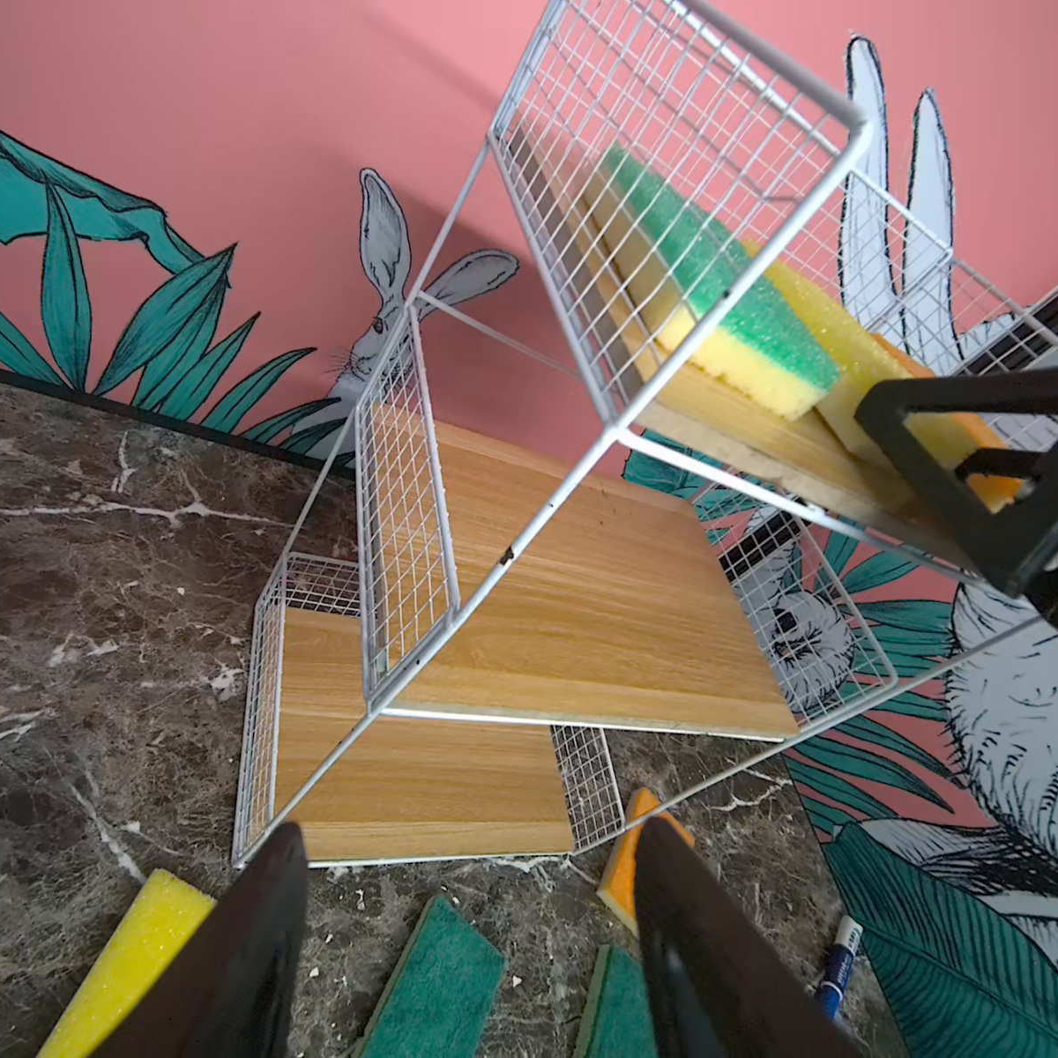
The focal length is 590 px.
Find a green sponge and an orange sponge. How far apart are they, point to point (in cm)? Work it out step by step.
Green sponge: at (439, 994), depth ~ 41.2 cm
Orange sponge: at (615, 890), depth ~ 53.2 cm
Difference in the image plane ~ 15.3 cm
Depth difference = 53.2 - 41.2 = 12.0 cm
Distance = sqrt(difference in the image plane**2 + depth difference**2) = sqrt(15.3**2 + 12.0**2) = 19.4 cm
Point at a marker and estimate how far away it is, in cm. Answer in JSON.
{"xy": [845, 949], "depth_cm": 62.4}
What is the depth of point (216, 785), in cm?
43.7
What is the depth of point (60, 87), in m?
0.42
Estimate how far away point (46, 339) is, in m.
0.55
